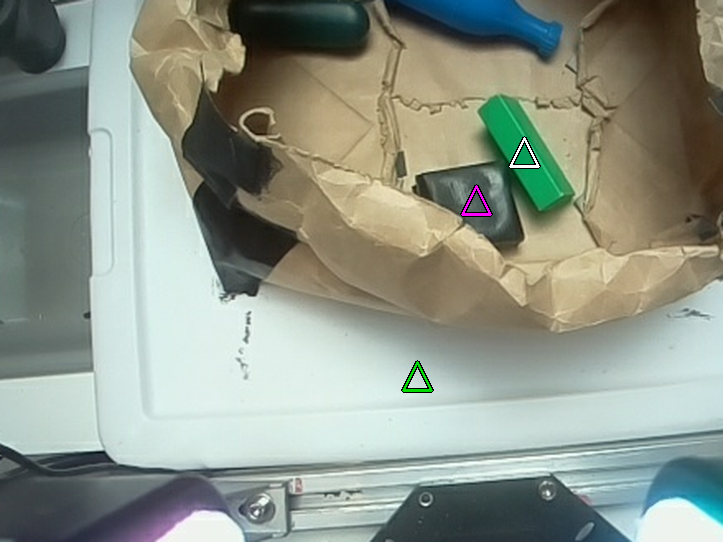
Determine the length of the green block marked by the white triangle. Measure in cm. 6.4 cm
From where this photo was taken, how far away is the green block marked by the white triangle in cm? 26.8 cm
